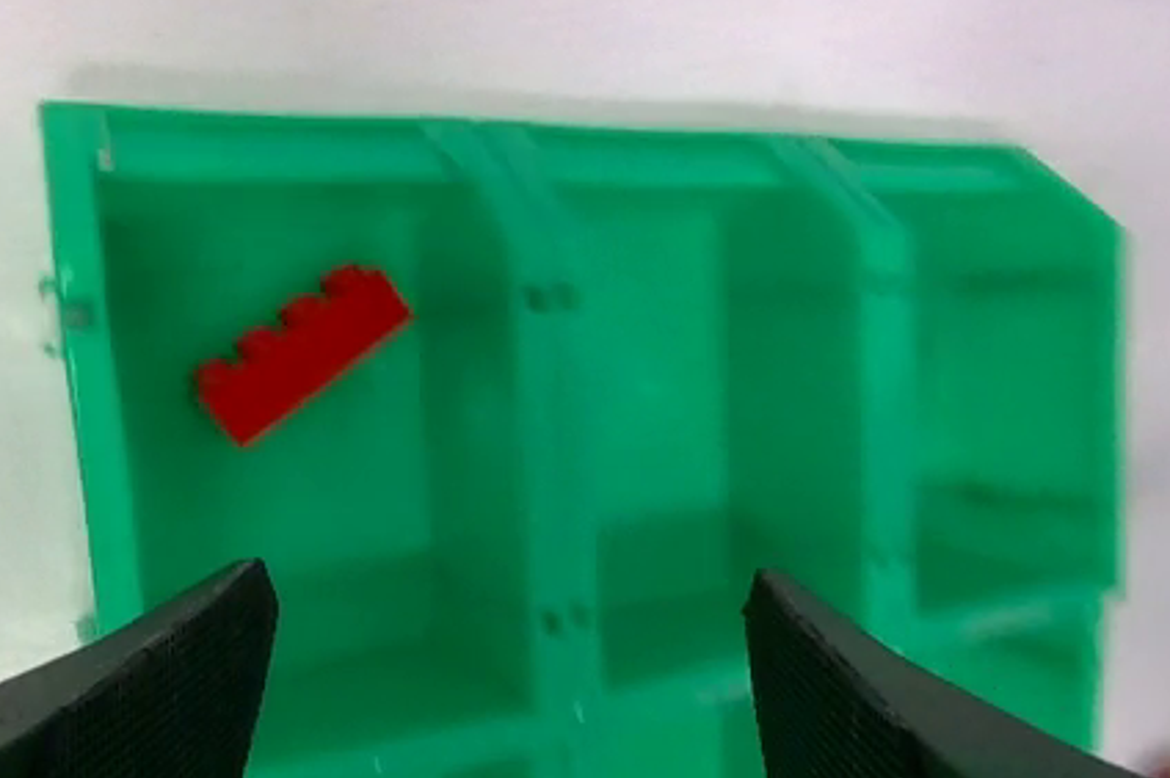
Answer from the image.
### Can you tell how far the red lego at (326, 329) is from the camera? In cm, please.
30.5 cm

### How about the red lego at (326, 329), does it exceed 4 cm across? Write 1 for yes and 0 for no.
0

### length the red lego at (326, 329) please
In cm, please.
6.1 cm

